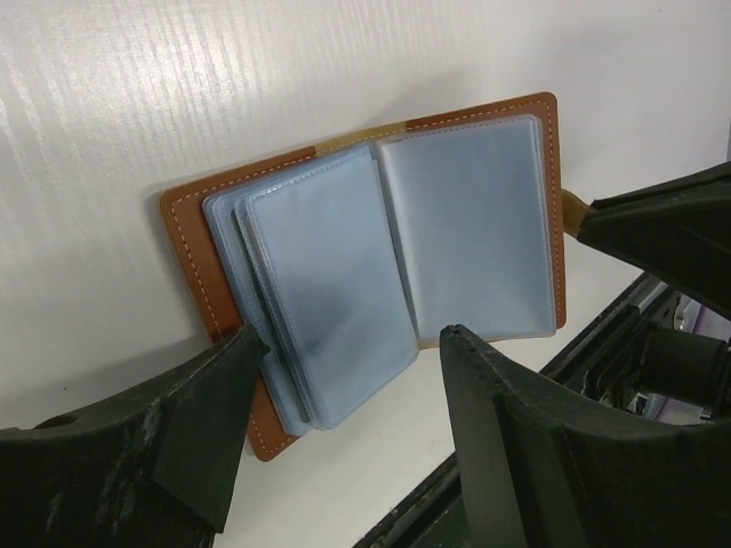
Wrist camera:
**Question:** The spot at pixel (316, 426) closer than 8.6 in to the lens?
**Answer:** yes

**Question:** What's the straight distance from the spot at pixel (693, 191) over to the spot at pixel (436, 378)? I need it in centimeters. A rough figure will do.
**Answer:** about 14 cm

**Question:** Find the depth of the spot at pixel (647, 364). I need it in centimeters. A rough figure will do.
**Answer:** about 41 cm

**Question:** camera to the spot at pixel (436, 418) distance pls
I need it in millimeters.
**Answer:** about 241 mm

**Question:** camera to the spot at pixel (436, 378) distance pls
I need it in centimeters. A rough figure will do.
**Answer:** about 23 cm

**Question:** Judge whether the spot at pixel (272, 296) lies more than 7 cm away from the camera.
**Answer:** yes

